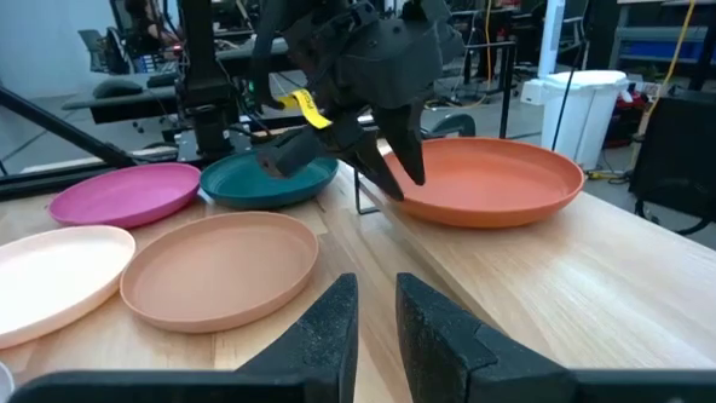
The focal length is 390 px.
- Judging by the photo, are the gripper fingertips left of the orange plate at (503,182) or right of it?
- Left
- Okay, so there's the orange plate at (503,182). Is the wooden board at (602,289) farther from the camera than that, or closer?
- Closer
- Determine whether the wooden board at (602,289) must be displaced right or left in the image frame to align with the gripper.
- Left
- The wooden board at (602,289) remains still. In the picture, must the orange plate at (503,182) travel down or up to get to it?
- Down
